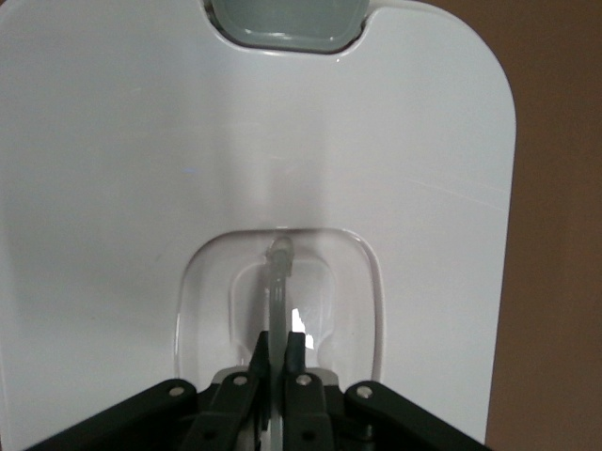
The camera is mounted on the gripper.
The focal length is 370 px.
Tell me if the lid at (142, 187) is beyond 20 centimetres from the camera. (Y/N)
N

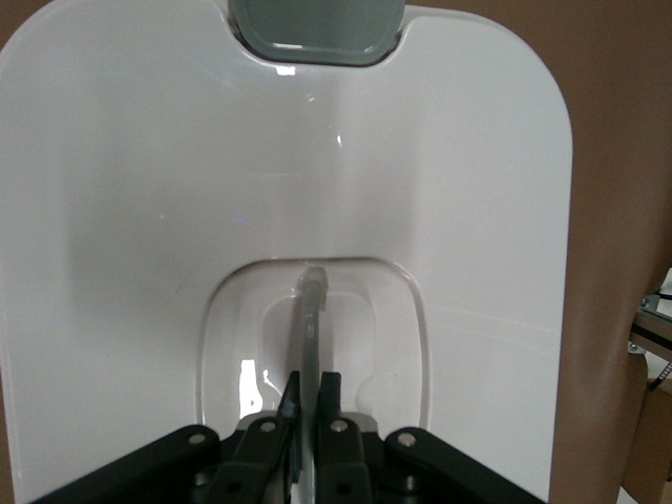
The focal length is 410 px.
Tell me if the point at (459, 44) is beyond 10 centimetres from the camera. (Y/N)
Y

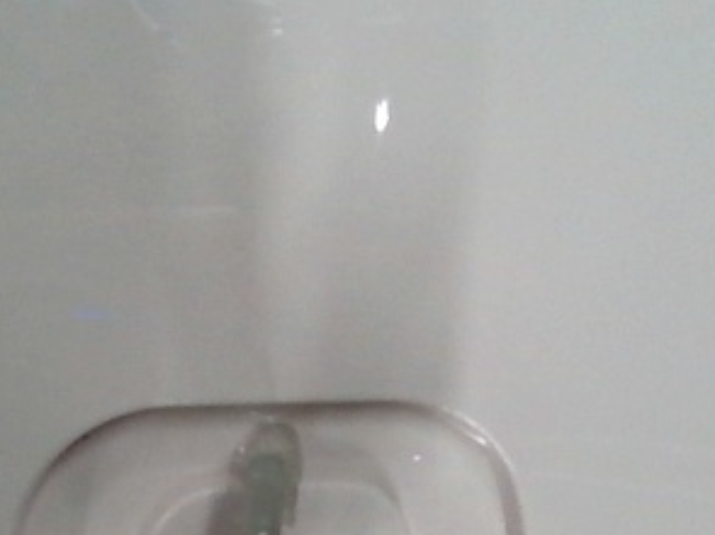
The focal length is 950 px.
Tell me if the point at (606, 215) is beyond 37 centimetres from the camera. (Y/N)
N

